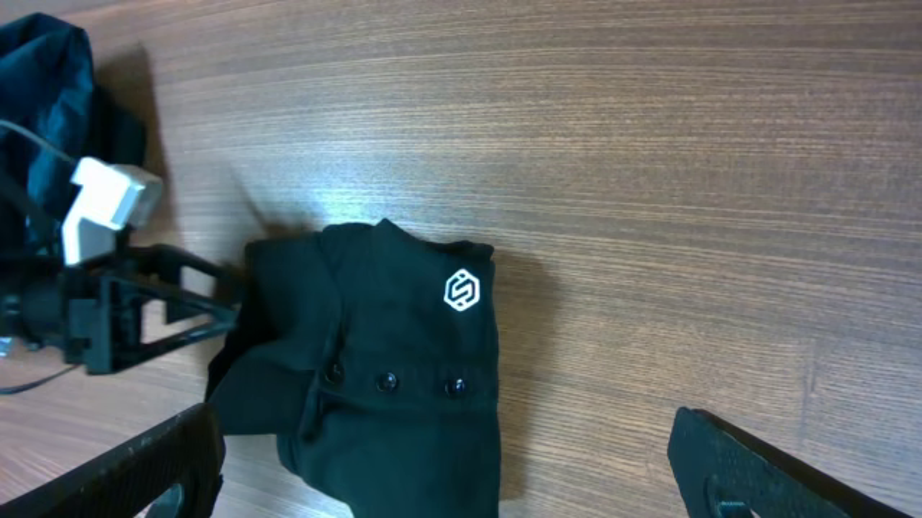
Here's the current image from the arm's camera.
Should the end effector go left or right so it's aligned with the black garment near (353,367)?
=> Left
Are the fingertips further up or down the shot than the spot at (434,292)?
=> Down
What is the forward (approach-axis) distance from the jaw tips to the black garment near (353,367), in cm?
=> Roughly 17.3 centimetres
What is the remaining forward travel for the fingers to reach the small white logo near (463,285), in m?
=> Roughly 0.180 metres
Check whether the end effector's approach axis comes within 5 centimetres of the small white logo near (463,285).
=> Nope
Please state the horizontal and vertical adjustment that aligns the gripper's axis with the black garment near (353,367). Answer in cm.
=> 6.7 centimetres to the left, 11.9 centimetres down
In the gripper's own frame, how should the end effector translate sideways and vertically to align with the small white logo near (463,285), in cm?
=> 0.3 centimetres to the right, 6.2 centimetres down
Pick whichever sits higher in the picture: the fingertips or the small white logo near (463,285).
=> The small white logo near (463,285)
